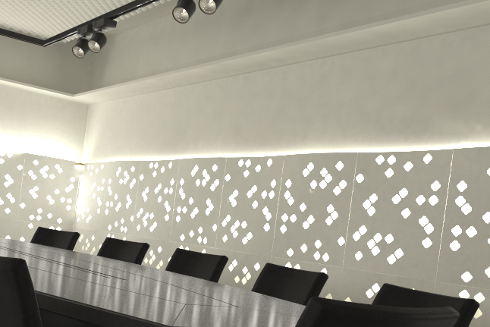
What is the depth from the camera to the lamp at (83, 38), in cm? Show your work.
Edges: (87, 23), (78, 57)
True size across the line of sight ≈ 23.0 cm
Size in pixels = √((87 - 78)² + (57 - 23)²) = 35 px
Focal length ≈ 670 px
Depth = focal length × true size / size in pixels = 670 × 23.0 / 35 = 440.3 cm
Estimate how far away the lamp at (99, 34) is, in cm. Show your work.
Edges: (111, 18), (92, 52)
True size across the line of sight ≈ 23.9 cm
Size in pixels = √((111 - 92)² + (52 - 18)²) = 39 px
Depth = focal length × true size / size in pixels = 670 × 23.9 / 39 = 410.6 cm
